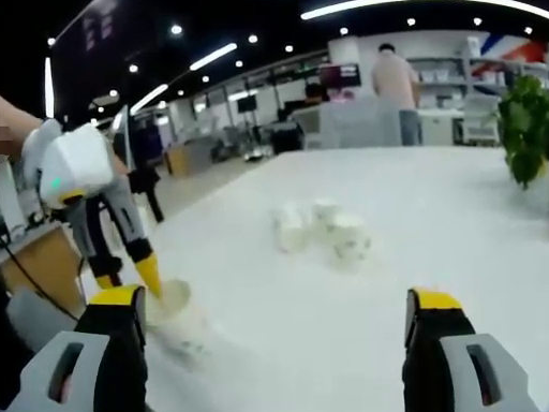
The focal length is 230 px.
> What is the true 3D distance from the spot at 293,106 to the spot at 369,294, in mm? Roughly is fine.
4989
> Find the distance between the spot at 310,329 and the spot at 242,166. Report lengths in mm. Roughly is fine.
4561
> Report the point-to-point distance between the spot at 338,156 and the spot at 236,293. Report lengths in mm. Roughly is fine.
862
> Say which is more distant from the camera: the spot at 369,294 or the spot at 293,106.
spot at 293,106
